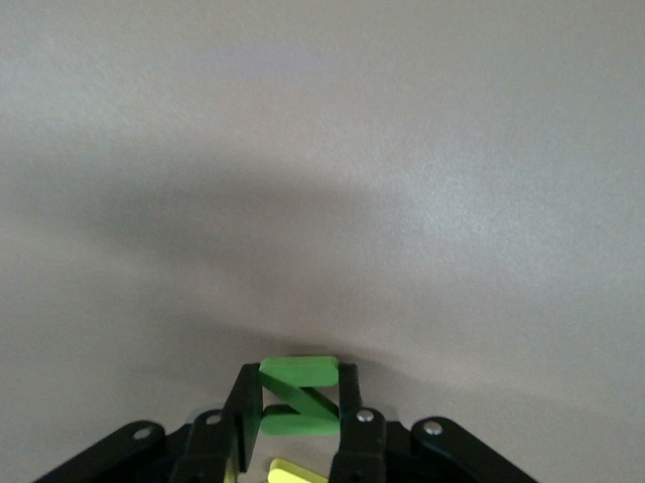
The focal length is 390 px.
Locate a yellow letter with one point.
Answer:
(298, 471)

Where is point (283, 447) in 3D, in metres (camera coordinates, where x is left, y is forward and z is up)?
(0.018, 0.171, -0.090)

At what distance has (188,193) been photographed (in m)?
0.160

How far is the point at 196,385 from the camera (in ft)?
0.553

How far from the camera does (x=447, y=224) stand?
0.527 feet

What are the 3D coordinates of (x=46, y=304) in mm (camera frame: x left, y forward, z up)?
(119, 165, -26)

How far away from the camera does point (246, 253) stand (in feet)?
0.533

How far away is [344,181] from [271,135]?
0.035 m

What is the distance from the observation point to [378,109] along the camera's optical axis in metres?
0.156

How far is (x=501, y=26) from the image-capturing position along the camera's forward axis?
0.152 m

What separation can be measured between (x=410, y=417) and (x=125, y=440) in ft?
0.375

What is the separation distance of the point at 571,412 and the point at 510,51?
15.5cm

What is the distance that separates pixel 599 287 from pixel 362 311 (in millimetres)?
100

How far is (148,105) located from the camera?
156mm

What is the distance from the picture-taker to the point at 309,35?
6.03 inches
